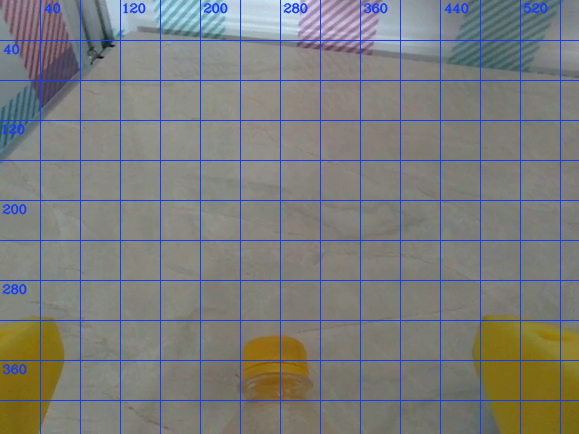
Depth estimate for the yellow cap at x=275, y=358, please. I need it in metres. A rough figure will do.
0.17 m
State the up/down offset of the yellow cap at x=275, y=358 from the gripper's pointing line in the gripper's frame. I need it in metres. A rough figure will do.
down: 0.07 m
